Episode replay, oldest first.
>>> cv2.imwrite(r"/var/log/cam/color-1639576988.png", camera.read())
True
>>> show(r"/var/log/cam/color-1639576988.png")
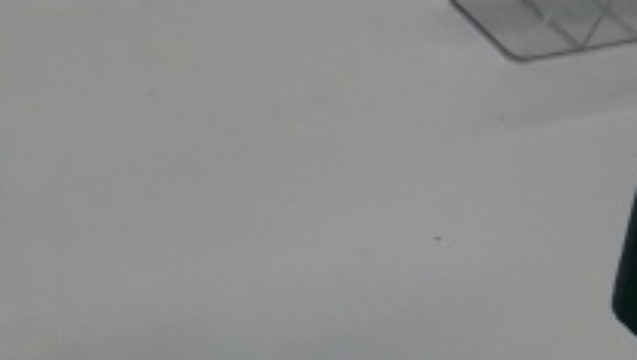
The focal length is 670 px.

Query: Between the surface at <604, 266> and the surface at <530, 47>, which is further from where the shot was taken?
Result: surface at <530, 47>
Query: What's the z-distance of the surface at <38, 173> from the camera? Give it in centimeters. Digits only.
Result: 22.5
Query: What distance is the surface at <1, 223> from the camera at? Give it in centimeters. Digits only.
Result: 20.8
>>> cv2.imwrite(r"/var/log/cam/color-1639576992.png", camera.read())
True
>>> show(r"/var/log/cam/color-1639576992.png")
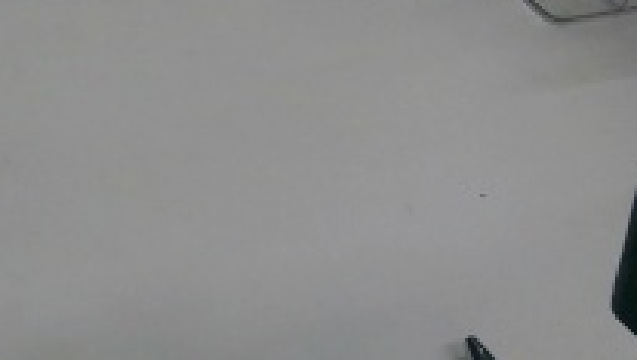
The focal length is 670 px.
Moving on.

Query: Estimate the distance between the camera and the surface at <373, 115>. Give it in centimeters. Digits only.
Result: 26.0
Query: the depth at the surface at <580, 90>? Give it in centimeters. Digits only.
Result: 29.5
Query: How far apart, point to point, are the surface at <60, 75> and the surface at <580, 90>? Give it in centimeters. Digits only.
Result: 21.4
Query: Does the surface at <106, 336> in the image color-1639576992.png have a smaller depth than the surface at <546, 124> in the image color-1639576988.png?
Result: Yes.
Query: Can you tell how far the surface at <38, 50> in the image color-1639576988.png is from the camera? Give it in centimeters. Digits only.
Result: 27.0
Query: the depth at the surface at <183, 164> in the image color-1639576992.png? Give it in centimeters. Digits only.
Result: 22.5
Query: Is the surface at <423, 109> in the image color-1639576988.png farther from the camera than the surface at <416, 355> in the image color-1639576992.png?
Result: Yes.
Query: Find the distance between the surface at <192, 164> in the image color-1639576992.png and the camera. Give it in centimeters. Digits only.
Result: 22.6
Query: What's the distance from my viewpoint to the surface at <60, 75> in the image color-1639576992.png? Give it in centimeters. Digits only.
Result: 24.3
